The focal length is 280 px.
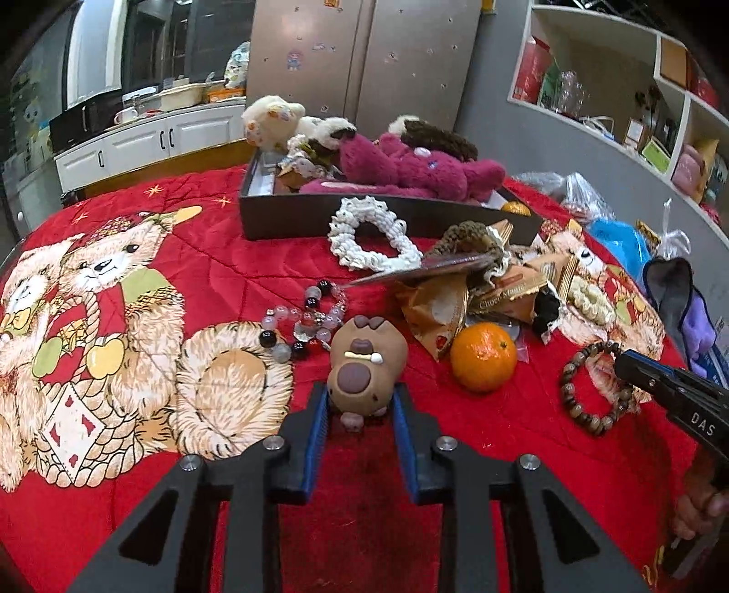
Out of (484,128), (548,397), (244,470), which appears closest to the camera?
(244,470)

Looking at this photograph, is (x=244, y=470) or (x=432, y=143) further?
(x=432, y=143)

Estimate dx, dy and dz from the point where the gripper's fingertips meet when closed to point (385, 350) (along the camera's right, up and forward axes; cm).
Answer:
(1.1, 2.0, -1.5)

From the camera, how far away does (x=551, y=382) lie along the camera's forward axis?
0.154 metres

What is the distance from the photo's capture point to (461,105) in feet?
3.188

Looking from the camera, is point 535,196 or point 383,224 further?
point 535,196

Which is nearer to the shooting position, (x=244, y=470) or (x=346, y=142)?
(x=244, y=470)

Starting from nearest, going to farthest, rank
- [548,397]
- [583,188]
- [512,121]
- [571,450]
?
[571,450]
[548,397]
[583,188]
[512,121]

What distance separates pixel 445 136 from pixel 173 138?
1.526 meters

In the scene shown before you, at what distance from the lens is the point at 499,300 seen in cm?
16.7

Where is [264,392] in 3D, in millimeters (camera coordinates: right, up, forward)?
(-46, -38, 128)

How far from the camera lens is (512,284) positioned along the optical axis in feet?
0.526

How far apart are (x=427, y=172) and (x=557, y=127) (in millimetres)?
848

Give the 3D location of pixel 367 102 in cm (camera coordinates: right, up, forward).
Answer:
(3.2, 84.2, 87.8)

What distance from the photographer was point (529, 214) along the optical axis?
0.263 m

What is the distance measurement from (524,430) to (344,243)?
0.172 metres

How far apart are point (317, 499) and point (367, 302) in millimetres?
120

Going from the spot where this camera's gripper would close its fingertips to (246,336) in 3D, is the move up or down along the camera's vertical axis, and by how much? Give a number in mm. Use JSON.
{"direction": "up", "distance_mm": 23}

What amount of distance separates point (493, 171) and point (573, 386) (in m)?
0.214

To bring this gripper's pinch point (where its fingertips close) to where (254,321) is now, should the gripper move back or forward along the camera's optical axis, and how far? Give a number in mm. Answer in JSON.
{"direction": "forward", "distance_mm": 26}

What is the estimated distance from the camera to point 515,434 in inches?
5.04

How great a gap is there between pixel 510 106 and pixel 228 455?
1.258m

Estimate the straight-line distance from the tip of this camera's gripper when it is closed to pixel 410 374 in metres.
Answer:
0.034

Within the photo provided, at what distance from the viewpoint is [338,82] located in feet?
2.609

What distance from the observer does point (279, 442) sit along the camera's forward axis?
0.079m

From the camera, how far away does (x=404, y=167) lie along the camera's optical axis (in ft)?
0.794

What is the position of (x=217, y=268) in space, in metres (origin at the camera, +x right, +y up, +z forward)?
(-0.102, 0.033, 0.183)
